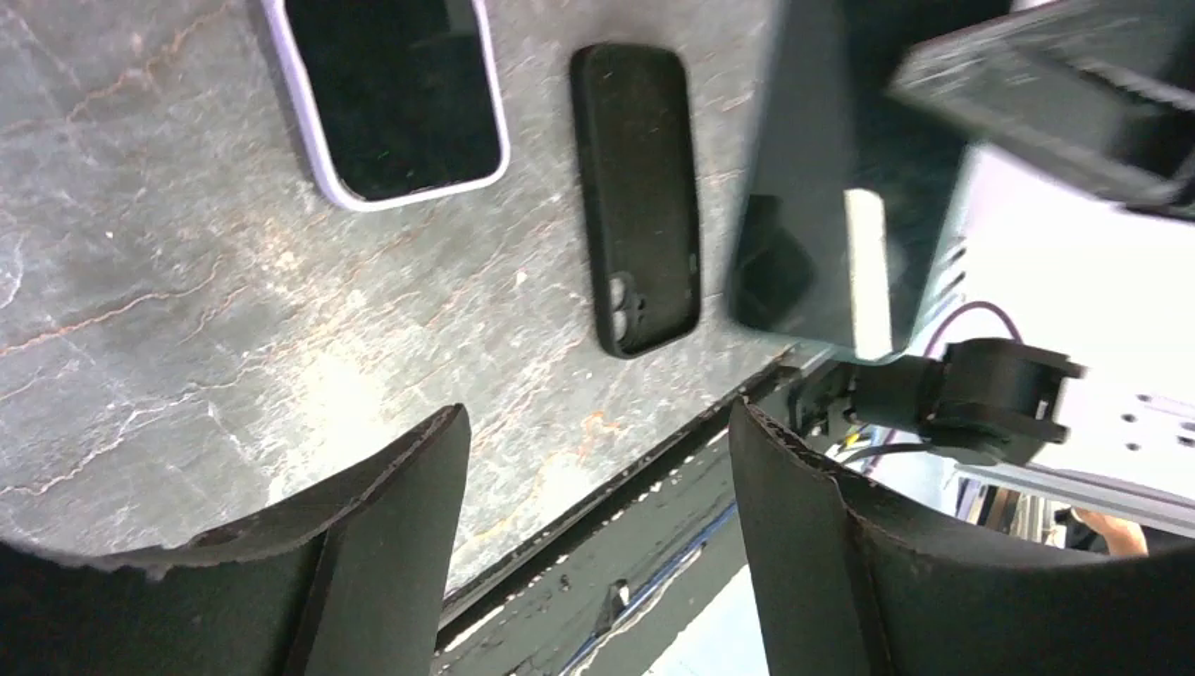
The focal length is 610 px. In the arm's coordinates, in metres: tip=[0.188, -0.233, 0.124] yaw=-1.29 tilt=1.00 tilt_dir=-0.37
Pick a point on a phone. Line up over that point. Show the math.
Phone: pixel (388, 59)
Where the gripper would land: (388, 355)
Gap right in the picture: about -0.002 m
Gap up in the picture: about 0.105 m
Picture right, in the arm's axes = (cos(yaw), sin(yaw)) = (cos(-1.29), sin(-1.29)) = (0.277, -0.961)
Picture up, in the arm's axes = (-sin(yaw), cos(yaw)) = (0.961, 0.277)
Move = gap right * picture right + gap up * picture up = -0.002 * (0.277, -0.961) + 0.105 * (0.961, 0.277) = (0.100, 0.031) m
New position = tip + move = (0.188, -0.233) + (0.100, 0.031) = (0.288, -0.202) m
Length of the move = sqrt(0.100^2 + 0.031^2) = 0.105 m
Already lined up (within 0.02 m)? 0.105 >= 0.02, so no
